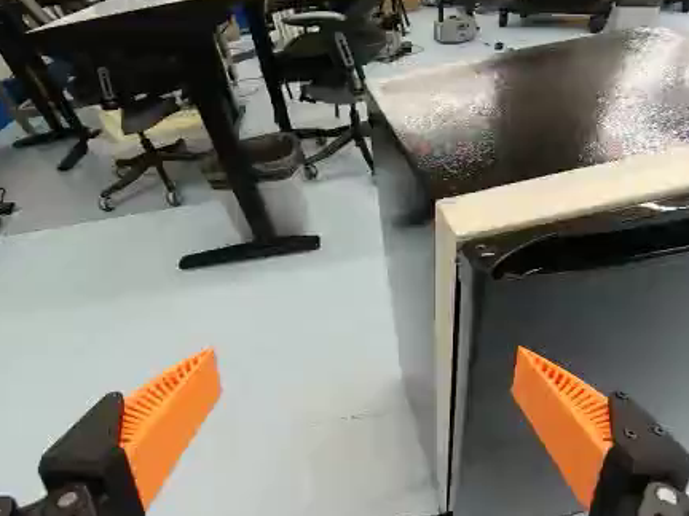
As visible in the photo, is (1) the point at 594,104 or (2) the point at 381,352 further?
(2) the point at 381,352

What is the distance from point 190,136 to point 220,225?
106.6 centimetres

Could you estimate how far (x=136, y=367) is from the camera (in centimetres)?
125.9

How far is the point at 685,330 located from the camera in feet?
1.063

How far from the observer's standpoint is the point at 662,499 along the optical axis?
9.4 centimetres

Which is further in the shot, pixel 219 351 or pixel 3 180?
pixel 3 180

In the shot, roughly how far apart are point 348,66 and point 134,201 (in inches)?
54.60

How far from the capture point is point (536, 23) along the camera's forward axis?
3.570 m

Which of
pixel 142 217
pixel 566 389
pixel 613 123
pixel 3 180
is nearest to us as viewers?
pixel 566 389

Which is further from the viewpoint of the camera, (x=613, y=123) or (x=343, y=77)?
(x=343, y=77)

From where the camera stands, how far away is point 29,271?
1788 mm

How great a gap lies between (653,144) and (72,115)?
10.662ft

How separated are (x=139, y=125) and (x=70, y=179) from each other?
1.032 m

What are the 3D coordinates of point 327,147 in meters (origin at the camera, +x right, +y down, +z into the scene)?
(-0.082, -0.576, 2.020)

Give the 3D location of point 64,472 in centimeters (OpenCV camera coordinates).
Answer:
(-7.7, 5.9, 10.6)

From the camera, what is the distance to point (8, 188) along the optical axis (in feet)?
8.352

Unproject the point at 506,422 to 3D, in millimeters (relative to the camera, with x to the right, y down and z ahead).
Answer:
(174, 178, 390)

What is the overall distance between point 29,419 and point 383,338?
110.4 centimetres

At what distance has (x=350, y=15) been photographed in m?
1.316

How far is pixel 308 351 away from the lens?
1.182 meters

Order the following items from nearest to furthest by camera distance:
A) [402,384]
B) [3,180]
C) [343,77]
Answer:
1. [402,384]
2. [343,77]
3. [3,180]

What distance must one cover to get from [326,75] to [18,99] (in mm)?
3208

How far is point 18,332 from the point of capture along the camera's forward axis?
58.74 inches
